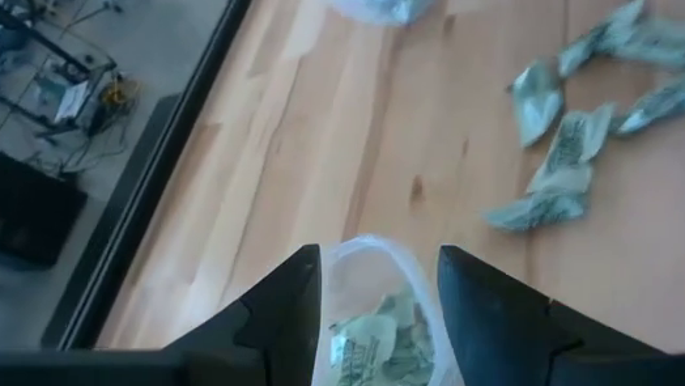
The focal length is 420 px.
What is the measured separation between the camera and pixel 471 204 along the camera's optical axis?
0.805 ft

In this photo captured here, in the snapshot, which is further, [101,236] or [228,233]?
[101,236]

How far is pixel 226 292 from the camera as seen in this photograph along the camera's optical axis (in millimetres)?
314

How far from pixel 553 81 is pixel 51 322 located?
2397 millimetres

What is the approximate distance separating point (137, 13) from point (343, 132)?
3.78m

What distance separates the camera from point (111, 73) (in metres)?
2.92

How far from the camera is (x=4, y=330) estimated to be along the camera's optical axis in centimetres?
218.3

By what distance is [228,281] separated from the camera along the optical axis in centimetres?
31.9

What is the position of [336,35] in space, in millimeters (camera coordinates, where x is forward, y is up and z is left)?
(395, 147, 6)

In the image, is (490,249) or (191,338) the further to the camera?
(490,249)

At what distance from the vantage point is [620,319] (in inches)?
7.19

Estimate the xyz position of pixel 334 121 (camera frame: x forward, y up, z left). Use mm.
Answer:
(342, 58, 7)

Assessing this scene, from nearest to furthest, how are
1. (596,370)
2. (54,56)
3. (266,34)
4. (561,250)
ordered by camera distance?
(596,370) → (561,250) → (266,34) → (54,56)

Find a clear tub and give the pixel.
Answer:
[371,344]

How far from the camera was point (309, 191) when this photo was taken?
12.52 inches

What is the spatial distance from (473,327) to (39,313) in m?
2.58

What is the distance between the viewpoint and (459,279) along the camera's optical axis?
0.09 meters

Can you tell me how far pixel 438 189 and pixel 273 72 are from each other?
0.779 feet
